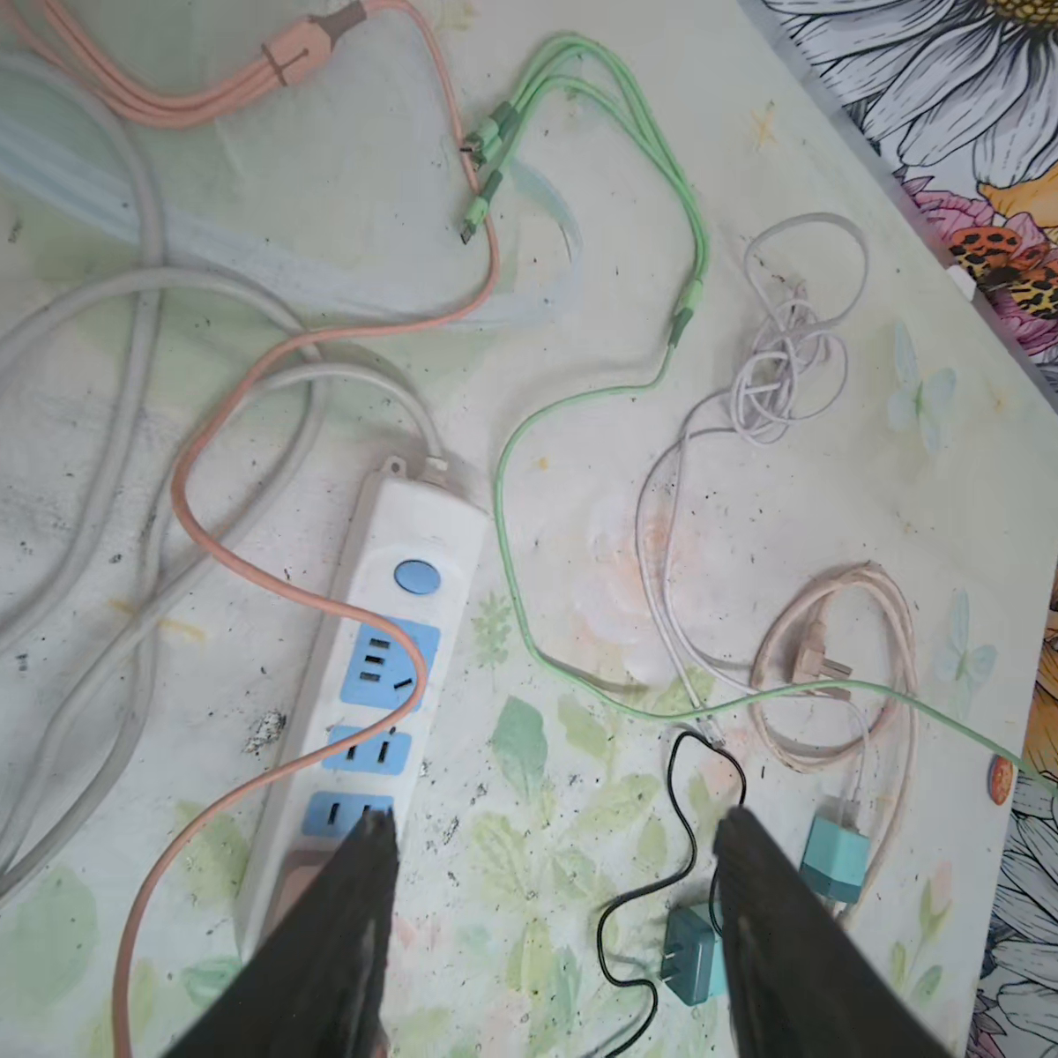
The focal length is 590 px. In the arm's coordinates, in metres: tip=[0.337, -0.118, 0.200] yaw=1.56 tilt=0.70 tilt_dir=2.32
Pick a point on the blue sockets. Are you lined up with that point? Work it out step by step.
Blue sockets: at (380, 664)
Where the gripper would land if lowered vertically: (335, 649)
Gap right in the image ~ 0.018 m
Gap up in the image ~ -0.008 m
Image right, in the arm's axes = (cos(yaw), sin(yaw)) = (cos(1.56), sin(1.56)) = (0.011, 1.000)
Image up, in the arm's axes = (-sin(yaw), cos(yaw)) = (-1.000, 0.011)
Move = gap right * image right + gap up * image up = 0.018 * (0.011, 1.000) + (-0.008) * (-1.000, 0.011) = (0.008, 0.018) m
Goal = tip + move = (0.337, -0.118) + (0.008, 0.018) = (0.345, -0.100) m
Distance to move = sqrt(0.008**2 + 0.018**2) = 0.01970 m
Lined up (within 0.02 m)? 0.01970 < 0.02, so yes
